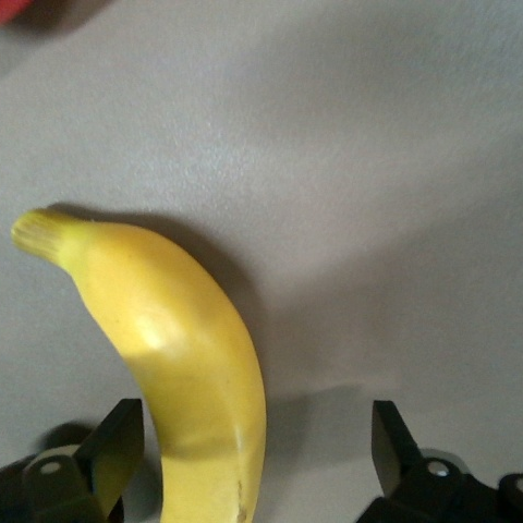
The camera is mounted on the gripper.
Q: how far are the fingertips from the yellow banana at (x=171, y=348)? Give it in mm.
approximately 57 millimeters

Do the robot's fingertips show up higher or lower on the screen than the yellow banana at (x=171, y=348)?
lower

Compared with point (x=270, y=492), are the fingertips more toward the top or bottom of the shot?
top

